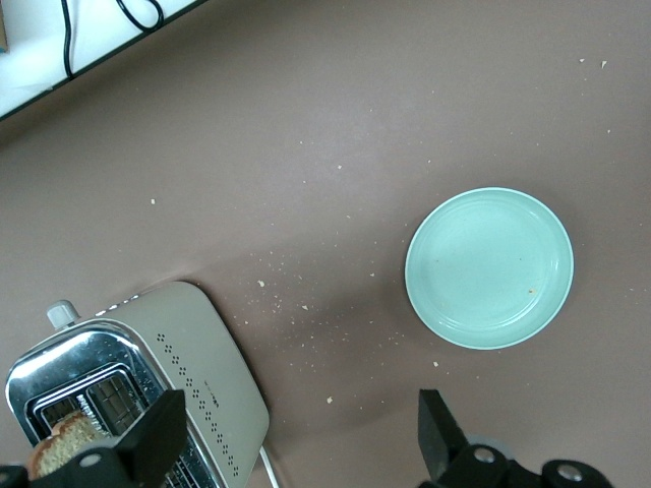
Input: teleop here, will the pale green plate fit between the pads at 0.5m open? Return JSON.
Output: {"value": true}
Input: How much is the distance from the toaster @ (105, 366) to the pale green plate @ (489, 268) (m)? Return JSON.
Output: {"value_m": 0.430}
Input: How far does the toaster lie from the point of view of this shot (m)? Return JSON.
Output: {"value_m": 0.350}
